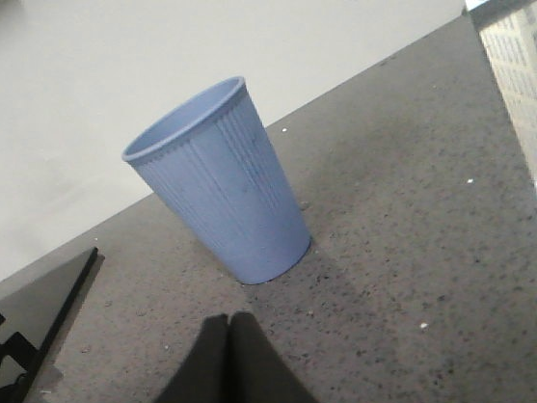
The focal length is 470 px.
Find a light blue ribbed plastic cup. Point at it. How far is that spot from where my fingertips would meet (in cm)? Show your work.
Where the fingertips would meet: at (234, 349), depth: about 11.7 cm
Light blue ribbed plastic cup: at (207, 159), depth: about 23.9 cm
Ahead = object depth - fingertip depth = 23.9 - 11.7 = 12.2 cm
Right of the fingertips: about -1.3 cm
Down from the fingertips: about -6.3 cm
Total distance = sqrt(ahead^2 + right^2 + down^2) = sqrt(12.2^2 + (-1.3)^2 + (-6.3)^2) = 13.8 cm
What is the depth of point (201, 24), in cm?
51.8
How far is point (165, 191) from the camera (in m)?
0.26
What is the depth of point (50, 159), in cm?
58.9
